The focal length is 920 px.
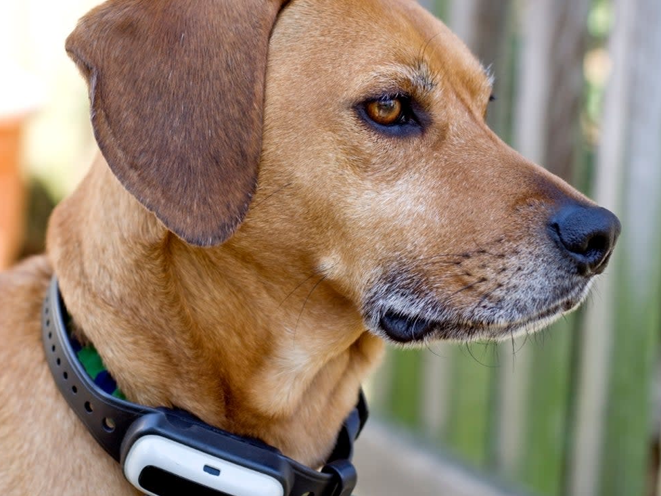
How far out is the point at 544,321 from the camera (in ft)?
6.59

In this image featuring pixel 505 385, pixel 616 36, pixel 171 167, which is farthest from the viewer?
pixel 505 385

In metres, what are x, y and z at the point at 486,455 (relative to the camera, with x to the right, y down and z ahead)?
(0.64, 0.86, 3.80)

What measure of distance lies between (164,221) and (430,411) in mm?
2480

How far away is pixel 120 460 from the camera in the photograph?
5.93 feet

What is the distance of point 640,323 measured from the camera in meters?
3.09

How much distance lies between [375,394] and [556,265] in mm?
2545

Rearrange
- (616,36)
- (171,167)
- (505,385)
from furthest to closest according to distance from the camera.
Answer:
(505,385) → (616,36) → (171,167)

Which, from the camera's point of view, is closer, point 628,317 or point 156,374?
point 156,374

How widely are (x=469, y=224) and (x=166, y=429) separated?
74 centimetres

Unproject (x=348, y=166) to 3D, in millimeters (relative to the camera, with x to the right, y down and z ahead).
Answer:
(37, -172, 1939)

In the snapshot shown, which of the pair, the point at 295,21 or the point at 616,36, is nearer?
the point at 295,21

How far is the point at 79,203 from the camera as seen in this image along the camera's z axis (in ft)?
6.73

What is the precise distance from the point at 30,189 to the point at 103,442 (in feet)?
15.0

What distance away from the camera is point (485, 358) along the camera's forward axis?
365 centimetres

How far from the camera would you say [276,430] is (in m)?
2.00

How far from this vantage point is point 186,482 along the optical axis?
1.77 metres

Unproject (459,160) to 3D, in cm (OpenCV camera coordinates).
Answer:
(28, -19, 201)

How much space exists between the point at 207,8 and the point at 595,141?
223cm

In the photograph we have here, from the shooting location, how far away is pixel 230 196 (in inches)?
72.0

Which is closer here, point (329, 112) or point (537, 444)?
point (329, 112)

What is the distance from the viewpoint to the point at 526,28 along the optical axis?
3344 mm

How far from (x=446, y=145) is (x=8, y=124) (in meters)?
3.15
